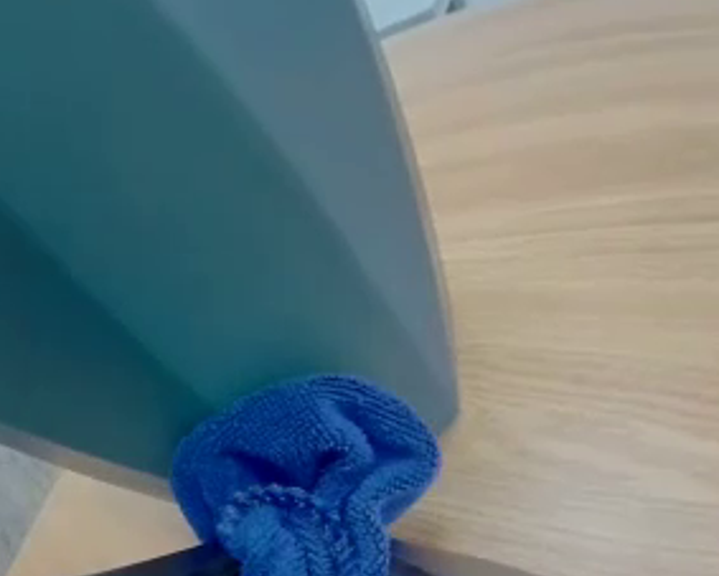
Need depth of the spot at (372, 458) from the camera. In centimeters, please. Around 9.3 centimeters.
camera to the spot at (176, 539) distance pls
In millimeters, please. Around 187 millimeters.
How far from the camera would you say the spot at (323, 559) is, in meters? Around 0.072 meters.
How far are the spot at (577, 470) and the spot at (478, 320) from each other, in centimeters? Around 7.7 centimeters.
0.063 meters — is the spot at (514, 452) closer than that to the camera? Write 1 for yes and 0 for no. 0
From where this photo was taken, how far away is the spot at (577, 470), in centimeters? Around 11.5 centimeters.
